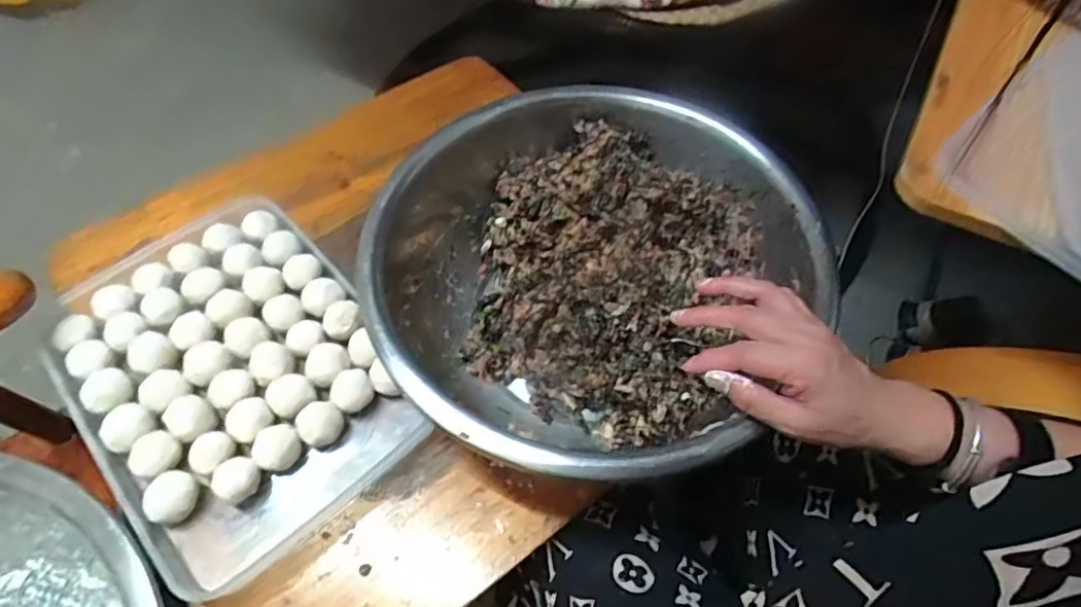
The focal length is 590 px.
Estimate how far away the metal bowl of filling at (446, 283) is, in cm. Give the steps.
Opposite edges: (356, 283), (836, 283)
Real size: about 44.6 cm
Size in the image = 836 - 356 = 480 px
Distance = focal length * real size / size in the image = 590 * 44.6 / 480 = 54.8 cm
